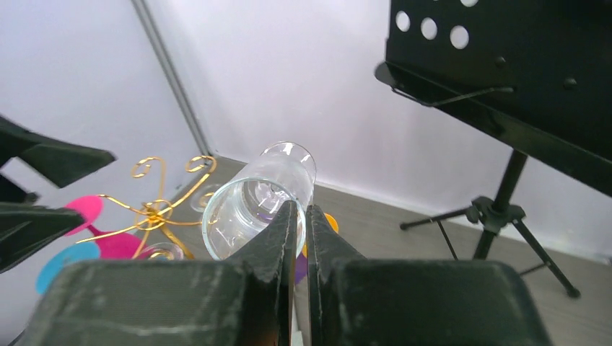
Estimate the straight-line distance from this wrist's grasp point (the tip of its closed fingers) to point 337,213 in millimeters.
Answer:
700

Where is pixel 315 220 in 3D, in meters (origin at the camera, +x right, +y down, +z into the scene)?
(0.003, 0.017, 0.116)

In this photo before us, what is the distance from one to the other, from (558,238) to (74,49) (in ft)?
3.875

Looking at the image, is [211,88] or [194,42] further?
[211,88]

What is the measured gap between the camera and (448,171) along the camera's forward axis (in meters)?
0.711

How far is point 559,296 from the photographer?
0.600m

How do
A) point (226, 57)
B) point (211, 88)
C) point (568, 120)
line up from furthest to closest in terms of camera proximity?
point (211, 88) > point (226, 57) > point (568, 120)

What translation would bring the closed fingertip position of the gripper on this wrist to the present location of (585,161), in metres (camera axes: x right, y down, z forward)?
(0.243, -0.027, 0.117)

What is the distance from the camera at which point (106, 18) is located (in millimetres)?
764

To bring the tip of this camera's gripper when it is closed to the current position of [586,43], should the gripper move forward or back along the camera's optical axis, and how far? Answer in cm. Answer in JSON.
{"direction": "forward", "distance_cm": 9.6}

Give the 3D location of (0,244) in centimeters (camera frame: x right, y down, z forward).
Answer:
(-24.9, 5.7, 25.1)

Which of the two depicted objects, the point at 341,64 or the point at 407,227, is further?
the point at 407,227

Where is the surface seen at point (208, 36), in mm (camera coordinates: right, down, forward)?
(-253, -353, 794)

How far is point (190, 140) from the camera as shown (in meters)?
1.082

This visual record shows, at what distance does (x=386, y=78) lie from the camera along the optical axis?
430 millimetres

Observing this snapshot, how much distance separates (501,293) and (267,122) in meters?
0.892

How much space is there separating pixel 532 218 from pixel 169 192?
1035 millimetres

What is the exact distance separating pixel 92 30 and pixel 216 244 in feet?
2.803

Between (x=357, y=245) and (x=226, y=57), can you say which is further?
(x=226, y=57)

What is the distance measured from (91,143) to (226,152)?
1.327 feet

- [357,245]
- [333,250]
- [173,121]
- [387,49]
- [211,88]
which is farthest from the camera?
[173,121]

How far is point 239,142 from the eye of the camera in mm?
1023

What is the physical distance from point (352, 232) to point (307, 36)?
472 mm

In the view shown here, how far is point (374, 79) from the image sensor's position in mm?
657

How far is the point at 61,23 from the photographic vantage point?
690mm

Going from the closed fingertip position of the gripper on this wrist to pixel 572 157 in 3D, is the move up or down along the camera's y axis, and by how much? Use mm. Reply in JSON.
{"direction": "up", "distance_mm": 31}

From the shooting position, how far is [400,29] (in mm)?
408
